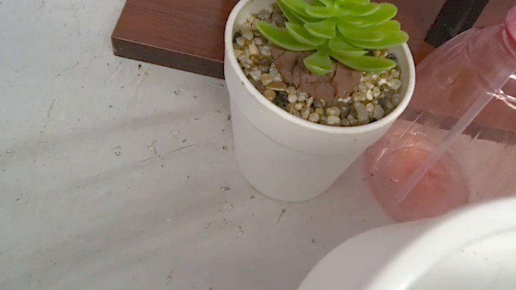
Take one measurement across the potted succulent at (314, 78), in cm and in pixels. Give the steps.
Physical size ~ 9.0 cm
Edges: (228, 90), (413, 66)
Size in pixels = sqrt((413 - 228)**2 + (90 - 66)**2) = 187 px
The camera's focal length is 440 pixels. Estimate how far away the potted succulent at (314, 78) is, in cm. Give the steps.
Distance from the camera = focal length * physical size / size in pixels = 440 * 9.0 / 187 = 21.2 cm
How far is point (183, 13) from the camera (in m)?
0.295
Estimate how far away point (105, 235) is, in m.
0.222
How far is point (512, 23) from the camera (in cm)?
18.9
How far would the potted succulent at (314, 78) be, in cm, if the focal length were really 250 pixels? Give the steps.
Distance from the camera = focal length * physical size / size in pixels = 250 * 9.0 / 187 = 12.0 cm
